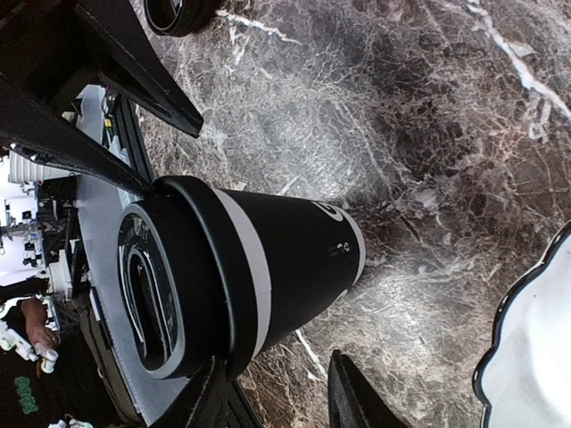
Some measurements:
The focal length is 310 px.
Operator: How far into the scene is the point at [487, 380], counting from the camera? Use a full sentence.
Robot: The depth of the point at [487, 380] is 3.6 in.
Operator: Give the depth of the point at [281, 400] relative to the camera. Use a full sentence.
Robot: The distance from the camera to the point at [281, 400] is 9.4 in.
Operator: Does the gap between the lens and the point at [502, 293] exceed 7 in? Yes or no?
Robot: no
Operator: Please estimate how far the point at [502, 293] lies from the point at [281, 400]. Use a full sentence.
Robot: The segment joining the point at [502, 293] and the point at [281, 400] has a length of 8.1 in.
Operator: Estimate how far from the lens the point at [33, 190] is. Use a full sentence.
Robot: The camera is separated from the point at [33, 190] by 109.1 in.
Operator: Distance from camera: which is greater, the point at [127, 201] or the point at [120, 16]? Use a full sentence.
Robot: Of the point at [127, 201] and the point at [120, 16], the camera is farther from the point at [127, 201].
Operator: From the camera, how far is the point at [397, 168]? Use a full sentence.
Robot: Relative to the camera, the point at [397, 168] sits at a depth of 6.3 in.
